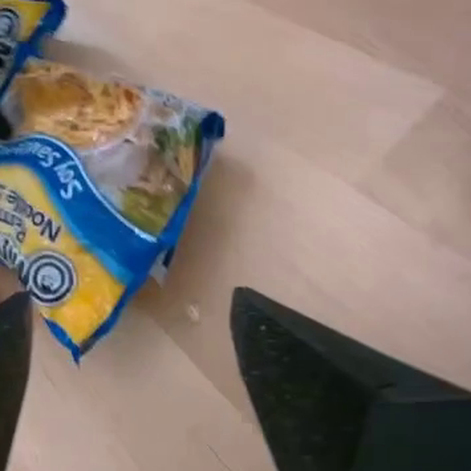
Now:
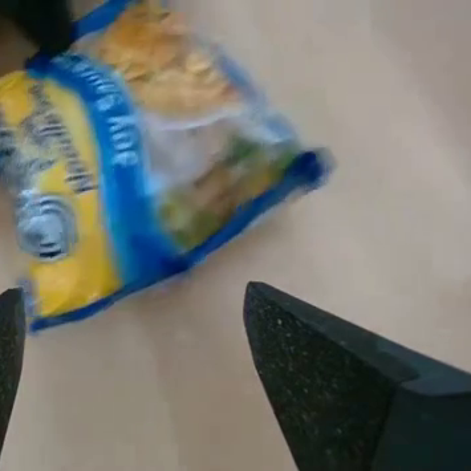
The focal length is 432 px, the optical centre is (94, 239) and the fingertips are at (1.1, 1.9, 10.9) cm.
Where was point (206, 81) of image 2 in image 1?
[112, 98]
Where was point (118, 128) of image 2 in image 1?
[63, 171]
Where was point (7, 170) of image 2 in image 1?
out of view
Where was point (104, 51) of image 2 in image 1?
[33, 126]
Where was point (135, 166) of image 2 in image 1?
[85, 191]
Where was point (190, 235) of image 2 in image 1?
[156, 219]
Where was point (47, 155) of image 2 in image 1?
[19, 225]
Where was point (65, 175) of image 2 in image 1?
[39, 229]
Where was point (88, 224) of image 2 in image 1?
[75, 255]
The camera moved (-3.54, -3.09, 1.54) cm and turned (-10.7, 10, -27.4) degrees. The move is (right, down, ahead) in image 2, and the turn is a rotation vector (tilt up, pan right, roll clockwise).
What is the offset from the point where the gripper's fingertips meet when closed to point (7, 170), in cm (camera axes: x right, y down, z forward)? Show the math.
Match in image 1: out of view, so can't triangulate
Depth ≈ 18.2 cm
Right of the camera = (x - centre x) · depth / focal length = (7 - 94) · 18.2 / 432 = -3.7 cm
Down from the camera = (y - centre y) · depth / focal length = (170 - 239) · 18.2 / 432 = -2.9 cm
Offset = (right, down, depth) - fingertips = (-3.7, -2.9, 18.2) - (1.1, 1.9, 10.9) = (-4.8, -4.8, 7.3) cm
Would closing now pinch that exact spot? no
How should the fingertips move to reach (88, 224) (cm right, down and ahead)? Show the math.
Match in image 1: (75, 255)
Lens distortion: small
Without the rotation = (75, 255) rotated by (10.7, -10, 27.4) degrees = (14, 147)
Parallax in y = 147 - 224 = -77 px
Pixels from centre = 147 - 239 = -92 px
Depth = (focal length · move down - pixels from centre · move ahead) / parallax = (432 · (-3.09) - (-92) · 1.54) / (-77) = (-1334.88 - (-141.68)) / (-77) = -1193.2 / (-77) = 15.5 cm
Right of the camera = (x - centre x) · depth / focal length = (88 - 94) · 15.5 / 432 = -0.2 cm
Down from the camera = (y - centre y) · depth / focal length = (224 - 239) · 15.5 / 432 = -0.5 cm
Offset = (right, down, depth) - fingertips = (-0.2, -0.5, 15.5) - (1.1, 1.9, 10.9) = (-1.3, -2.4, 4.6) cm
Would closing now pinch that exact spot? no
